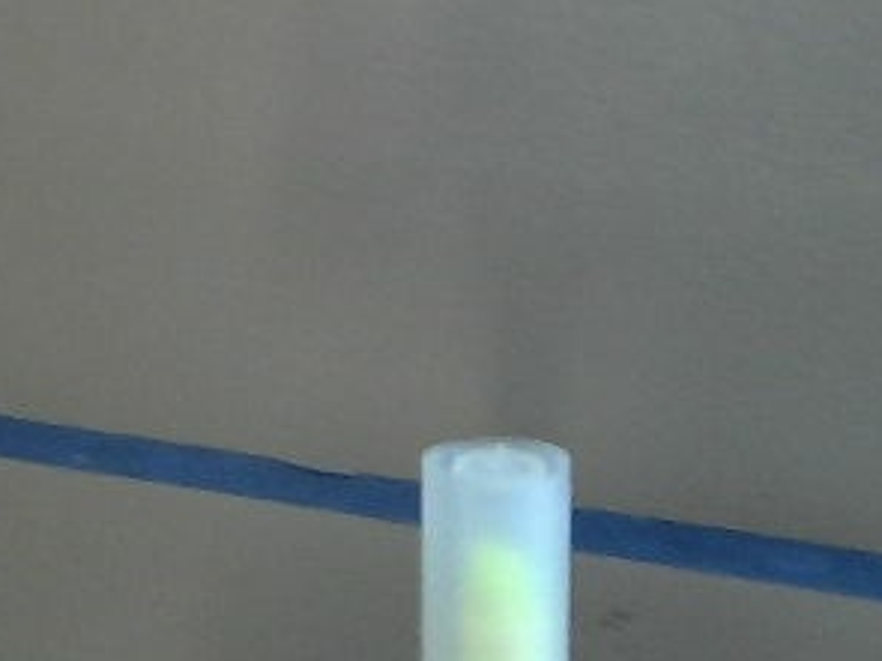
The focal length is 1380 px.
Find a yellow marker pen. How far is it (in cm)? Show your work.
Position in the image: (497, 497)
Edges: (423, 647), (566, 647)
Size in the image = 566 - 423 = 143 px
Actual size ≈ 1.5 cm
Depth = focal length * actual size / size in the image = 1380 * 1.5 / 143 = 14.5 cm
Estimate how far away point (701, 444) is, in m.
0.318
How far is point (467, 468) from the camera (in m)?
0.145
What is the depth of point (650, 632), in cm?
31.0
